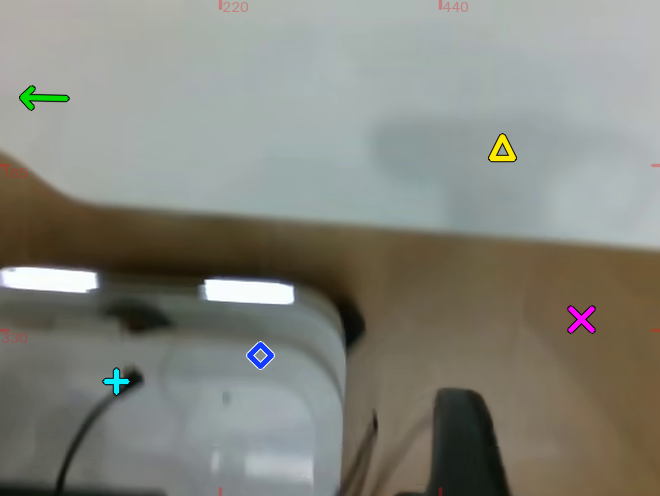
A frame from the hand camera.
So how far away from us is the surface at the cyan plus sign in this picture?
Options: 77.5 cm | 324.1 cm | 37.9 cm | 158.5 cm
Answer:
37.9 cm
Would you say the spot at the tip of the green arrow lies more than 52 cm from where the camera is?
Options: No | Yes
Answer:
No
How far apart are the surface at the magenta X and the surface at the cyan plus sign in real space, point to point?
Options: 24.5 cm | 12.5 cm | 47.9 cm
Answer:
24.5 cm
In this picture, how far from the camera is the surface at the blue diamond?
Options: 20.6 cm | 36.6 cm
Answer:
36.6 cm
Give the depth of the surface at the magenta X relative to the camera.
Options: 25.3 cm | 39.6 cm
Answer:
39.6 cm
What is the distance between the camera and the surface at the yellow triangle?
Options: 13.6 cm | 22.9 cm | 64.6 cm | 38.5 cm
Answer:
38.5 cm
